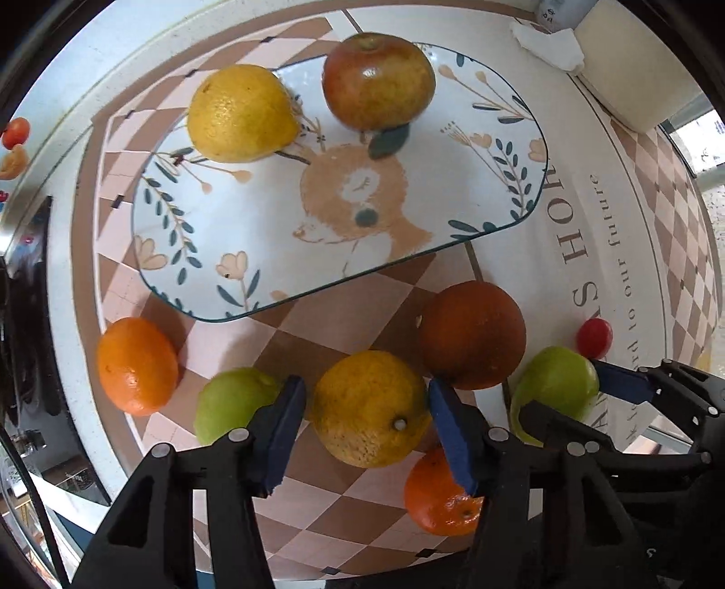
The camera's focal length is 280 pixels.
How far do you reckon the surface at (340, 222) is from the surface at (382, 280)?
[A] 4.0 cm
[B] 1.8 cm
A

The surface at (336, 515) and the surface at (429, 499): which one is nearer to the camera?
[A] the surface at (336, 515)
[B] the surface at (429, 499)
B

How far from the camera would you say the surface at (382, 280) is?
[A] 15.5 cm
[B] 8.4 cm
A

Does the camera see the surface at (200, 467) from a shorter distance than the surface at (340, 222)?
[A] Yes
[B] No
A

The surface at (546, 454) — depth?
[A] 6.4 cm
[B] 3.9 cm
A

